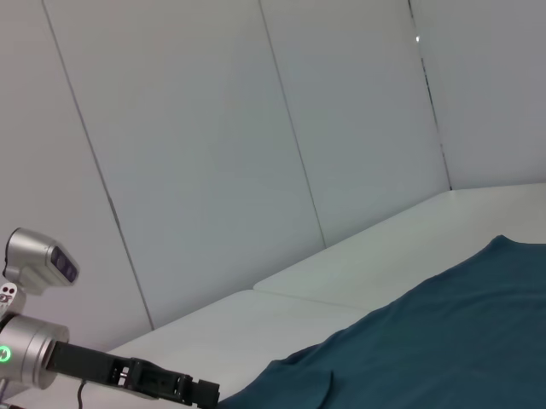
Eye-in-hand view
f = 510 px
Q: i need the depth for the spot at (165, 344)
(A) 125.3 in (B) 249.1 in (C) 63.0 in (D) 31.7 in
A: (D)
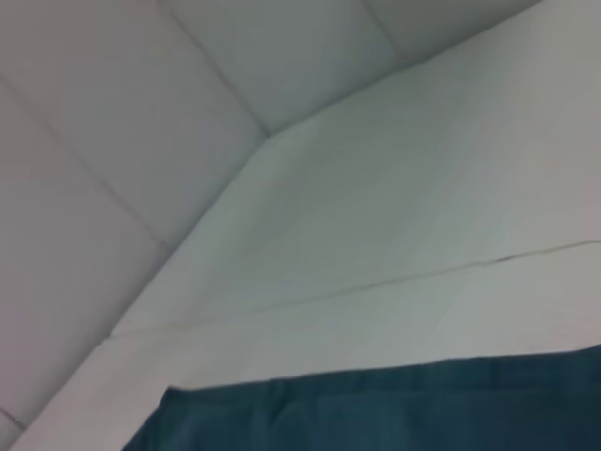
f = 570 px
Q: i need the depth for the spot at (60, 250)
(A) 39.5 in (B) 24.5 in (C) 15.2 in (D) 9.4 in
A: (A)
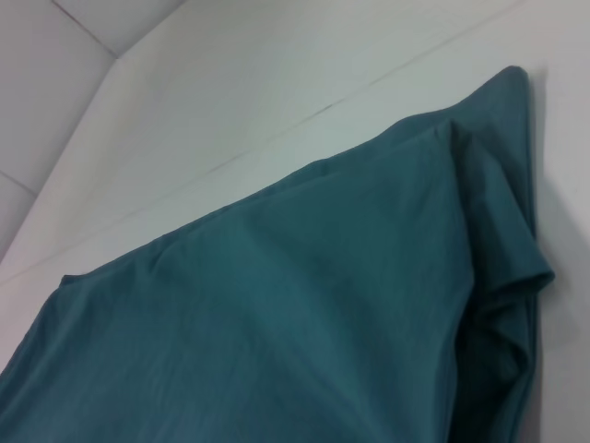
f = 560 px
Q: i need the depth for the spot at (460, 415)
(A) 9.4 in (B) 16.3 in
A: (A)
